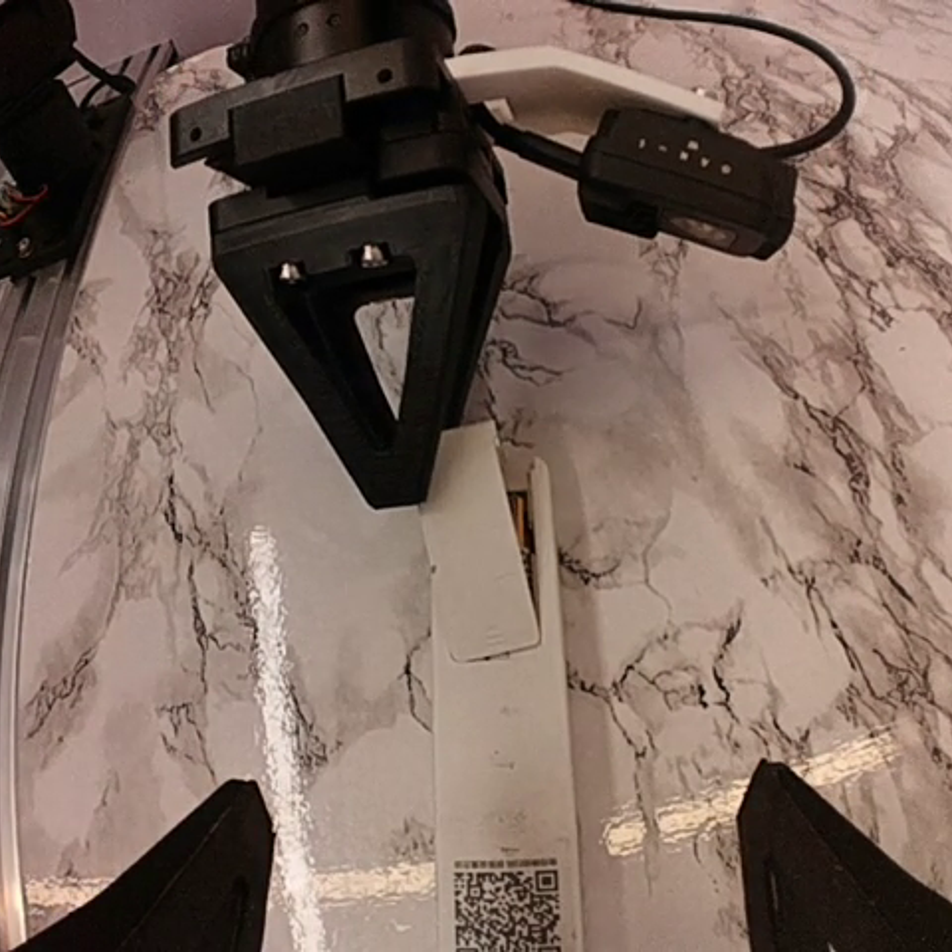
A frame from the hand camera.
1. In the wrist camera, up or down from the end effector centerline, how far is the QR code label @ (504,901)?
Jog 0.07 metres down.
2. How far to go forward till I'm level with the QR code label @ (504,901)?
The QR code label @ (504,901): 0.02 metres.
